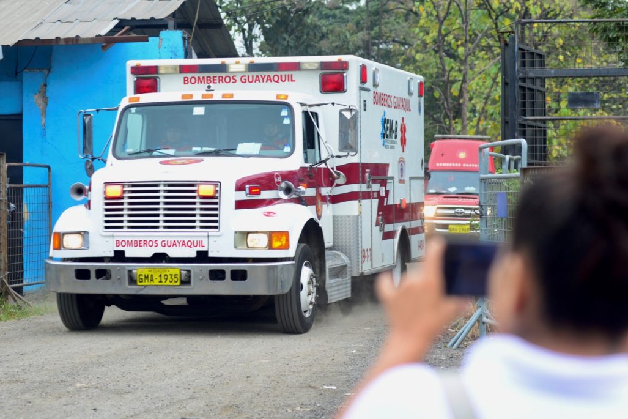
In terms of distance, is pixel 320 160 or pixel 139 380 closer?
pixel 139 380

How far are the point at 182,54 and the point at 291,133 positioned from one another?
5.88m

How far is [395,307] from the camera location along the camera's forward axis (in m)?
1.61

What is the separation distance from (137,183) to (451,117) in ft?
88.5

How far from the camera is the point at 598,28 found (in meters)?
16.9

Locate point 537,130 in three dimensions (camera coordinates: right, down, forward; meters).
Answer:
(3.18, -1.12, 14.57)

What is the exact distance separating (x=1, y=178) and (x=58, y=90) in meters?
2.76

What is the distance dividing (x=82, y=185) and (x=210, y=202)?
1520mm

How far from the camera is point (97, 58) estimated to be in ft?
51.6

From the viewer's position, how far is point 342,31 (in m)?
44.6

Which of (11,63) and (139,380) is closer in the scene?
(139,380)

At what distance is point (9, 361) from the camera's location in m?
8.89

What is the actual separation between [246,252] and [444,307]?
8.39 meters

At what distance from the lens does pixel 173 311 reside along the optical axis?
37.9 feet

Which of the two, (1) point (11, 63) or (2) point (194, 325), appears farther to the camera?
(1) point (11, 63)

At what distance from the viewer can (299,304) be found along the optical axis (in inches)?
410

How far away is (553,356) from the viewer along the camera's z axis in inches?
57.4

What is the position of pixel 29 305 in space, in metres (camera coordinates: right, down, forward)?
(-3.63, 1.22, 13.24)

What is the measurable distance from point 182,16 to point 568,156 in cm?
1654

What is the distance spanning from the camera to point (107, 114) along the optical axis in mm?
15540

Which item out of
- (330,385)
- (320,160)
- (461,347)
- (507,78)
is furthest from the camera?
(507,78)

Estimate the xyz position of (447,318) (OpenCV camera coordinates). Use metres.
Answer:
(0.22, 0.18, 1.69)

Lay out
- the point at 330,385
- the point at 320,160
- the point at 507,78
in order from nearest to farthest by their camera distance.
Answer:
the point at 330,385 → the point at 320,160 → the point at 507,78
